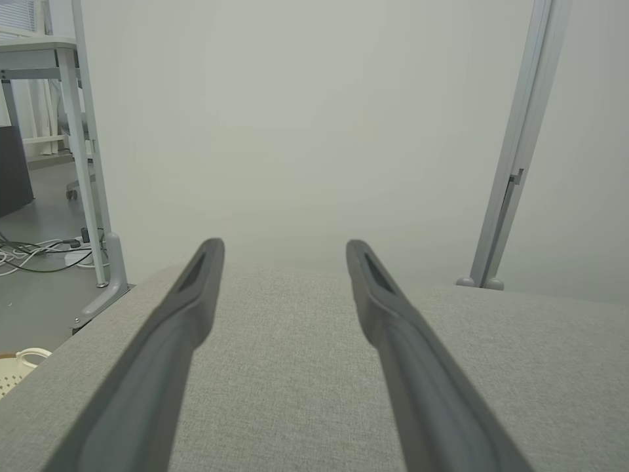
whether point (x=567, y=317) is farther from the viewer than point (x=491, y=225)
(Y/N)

N.

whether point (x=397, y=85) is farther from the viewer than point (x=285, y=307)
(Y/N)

Y.

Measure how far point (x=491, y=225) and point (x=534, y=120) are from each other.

Around 23.1cm.

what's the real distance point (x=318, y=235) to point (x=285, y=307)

Around 40.8cm.

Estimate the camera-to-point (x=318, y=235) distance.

Around 80.6cm.

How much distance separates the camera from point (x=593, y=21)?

Around 58.4cm.

